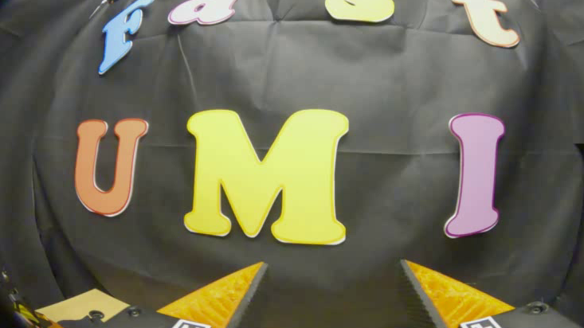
Query: Estimate the distance between the camera and the surface at [442, 114].
[A] 0.536 metres
[B] 0.250 metres
Result: A
Query: How far apart are the surface at [244, 52] and the surface at [167, 147] in real space, point to point?
[A] 0.569 metres
[B] 0.217 metres
[C] 0.352 metres
[D] 0.134 metres
Result: C
Query: Looking at this photo, what's the depth of the surface at [244, 52]?
[A] 1.268 metres
[B] 0.631 metres
Result: B
Query: How far are the surface at [364, 90] and the surface at [370, 15] from each other?
[A] 1.529 metres
[B] 0.906 metres
[C] 0.536 metres
[D] 0.317 metres
Result: D
Query: What's the camera's distance to the surface at [339, 122]?
[A] 0.160 metres
[B] 1.041 metres
[C] 0.299 metres
[D] 0.558 metres
Result: D
Query: I'd like the distance from the camera to the surface at [167, 147].
[A] 2.414 metres
[B] 0.605 metres
[C] 1.522 metres
[D] 0.960 metres
Result: B
Query: How far into the scene is the surface at [370, 15], counting from the camera?
[A] 1.306 metres
[B] 0.623 metres
[C] 0.902 metres
[D] 0.431 metres
Result: B
Query: Estimate how far from the lens the surface at [386, 129] is.
[A] 0.552 metres
[B] 0.921 metres
Result: A
